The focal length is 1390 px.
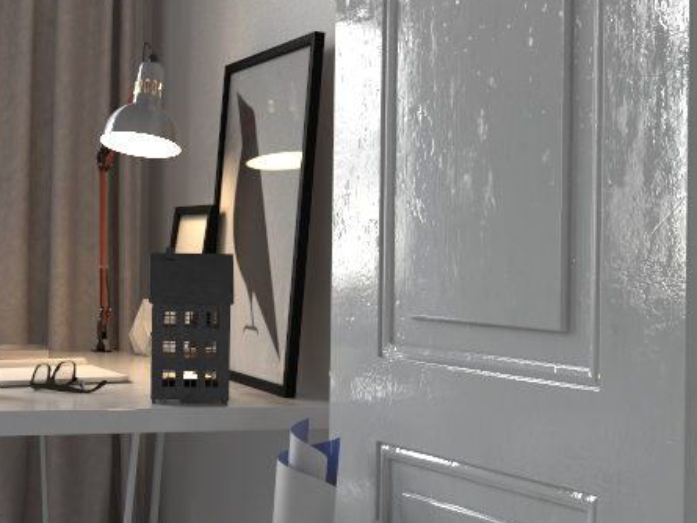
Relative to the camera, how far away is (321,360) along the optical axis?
2.43m

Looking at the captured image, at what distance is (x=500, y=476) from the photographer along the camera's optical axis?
1.65m

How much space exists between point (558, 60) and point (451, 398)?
0.43 m

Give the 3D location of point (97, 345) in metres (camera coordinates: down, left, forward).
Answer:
(0.20, 0.58, 3.19)

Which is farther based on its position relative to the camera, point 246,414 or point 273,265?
point 273,265

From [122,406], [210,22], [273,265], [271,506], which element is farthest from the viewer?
[210,22]

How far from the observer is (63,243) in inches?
128

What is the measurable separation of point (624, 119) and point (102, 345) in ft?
6.37

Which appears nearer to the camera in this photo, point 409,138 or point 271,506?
point 409,138

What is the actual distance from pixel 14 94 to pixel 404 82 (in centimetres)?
168

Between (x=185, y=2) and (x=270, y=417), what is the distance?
1373 millimetres

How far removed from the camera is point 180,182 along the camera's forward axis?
3254 millimetres

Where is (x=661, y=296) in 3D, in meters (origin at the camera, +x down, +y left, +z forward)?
(0.03, -0.31, 1.43)

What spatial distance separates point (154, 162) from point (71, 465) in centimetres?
79

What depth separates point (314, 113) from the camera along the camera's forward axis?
233 centimetres

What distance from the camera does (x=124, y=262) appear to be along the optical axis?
3317 mm

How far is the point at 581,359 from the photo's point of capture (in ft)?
5.06

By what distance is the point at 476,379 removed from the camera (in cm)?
168

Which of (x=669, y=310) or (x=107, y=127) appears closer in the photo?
(x=669, y=310)

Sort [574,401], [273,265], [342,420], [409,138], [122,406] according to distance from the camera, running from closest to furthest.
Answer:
1. [574,401]
2. [409,138]
3. [342,420]
4. [122,406]
5. [273,265]

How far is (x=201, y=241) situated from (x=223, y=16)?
526 mm

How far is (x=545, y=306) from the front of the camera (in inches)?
62.2

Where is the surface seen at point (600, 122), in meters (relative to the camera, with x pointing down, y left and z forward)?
(-0.15, -0.26, 1.51)
